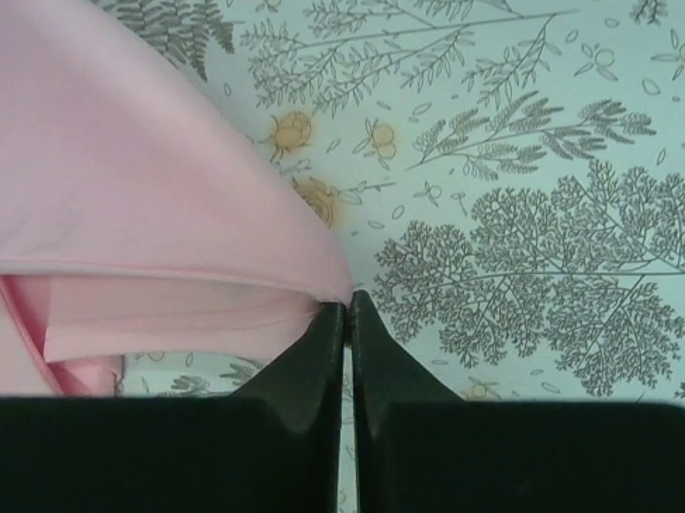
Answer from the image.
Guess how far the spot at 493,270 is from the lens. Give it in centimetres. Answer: 25.8cm
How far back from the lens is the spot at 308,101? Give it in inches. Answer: 10.5in
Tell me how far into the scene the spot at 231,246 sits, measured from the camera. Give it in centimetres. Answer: 21.5cm
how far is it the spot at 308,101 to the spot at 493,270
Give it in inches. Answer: 4.7in
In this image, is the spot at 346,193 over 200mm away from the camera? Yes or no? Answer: yes
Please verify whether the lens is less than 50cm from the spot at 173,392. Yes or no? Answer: yes
